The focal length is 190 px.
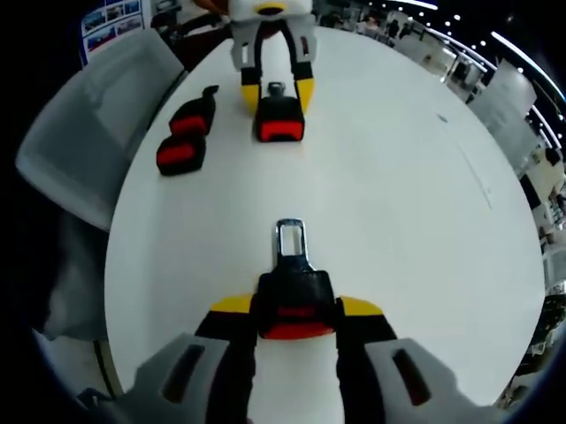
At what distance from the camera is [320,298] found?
111 millimetres

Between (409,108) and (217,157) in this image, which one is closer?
(217,157)

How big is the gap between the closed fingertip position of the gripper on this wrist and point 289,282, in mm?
20

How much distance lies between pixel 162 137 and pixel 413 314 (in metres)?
0.364

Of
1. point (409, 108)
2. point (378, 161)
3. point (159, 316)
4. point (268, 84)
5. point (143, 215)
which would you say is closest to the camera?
point (159, 316)

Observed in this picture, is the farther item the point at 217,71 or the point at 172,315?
the point at 217,71

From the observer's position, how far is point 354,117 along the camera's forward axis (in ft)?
0.774

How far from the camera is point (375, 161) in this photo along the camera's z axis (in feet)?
0.655

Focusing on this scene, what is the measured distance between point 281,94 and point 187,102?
0.139m

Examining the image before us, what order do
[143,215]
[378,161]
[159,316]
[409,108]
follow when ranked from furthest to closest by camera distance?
[409,108]
[378,161]
[143,215]
[159,316]

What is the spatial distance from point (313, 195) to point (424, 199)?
0.143m

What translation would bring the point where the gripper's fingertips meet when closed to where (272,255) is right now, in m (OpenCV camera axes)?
(-0.017, -0.030, 0.021)

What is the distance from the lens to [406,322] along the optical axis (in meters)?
0.125

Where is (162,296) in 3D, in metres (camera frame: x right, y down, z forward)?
(-0.108, 0.069, 0.123)

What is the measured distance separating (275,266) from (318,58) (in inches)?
20.73

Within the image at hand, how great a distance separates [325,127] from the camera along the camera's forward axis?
0.715ft

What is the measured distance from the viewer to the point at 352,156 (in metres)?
0.198

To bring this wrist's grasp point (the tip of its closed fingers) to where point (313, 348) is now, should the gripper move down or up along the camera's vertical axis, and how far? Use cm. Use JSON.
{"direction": "down", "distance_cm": 3.9}

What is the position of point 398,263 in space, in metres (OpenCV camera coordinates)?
(0.102, 0.044, 0.149)

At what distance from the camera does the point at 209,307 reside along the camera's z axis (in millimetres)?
124

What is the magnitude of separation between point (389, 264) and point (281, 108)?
0.194 meters

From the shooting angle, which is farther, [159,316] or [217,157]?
[217,157]

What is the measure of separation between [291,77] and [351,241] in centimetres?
32.1

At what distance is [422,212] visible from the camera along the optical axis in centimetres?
17.5

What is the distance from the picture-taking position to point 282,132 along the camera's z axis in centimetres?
18.4

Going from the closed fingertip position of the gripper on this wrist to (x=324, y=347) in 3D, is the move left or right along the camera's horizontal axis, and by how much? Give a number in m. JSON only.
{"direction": "right", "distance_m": 0.023}

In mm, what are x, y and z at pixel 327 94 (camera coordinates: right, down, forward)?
(65, -207, 263)
